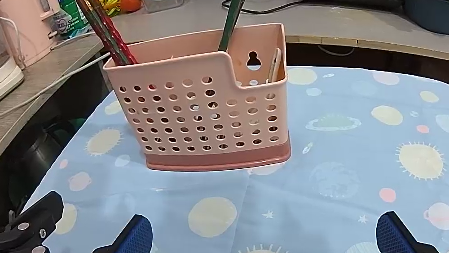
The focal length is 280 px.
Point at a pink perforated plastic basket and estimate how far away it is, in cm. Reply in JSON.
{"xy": [199, 108], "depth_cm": 27.4}
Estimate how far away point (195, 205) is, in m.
0.29
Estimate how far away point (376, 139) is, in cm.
34.4
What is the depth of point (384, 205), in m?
0.27
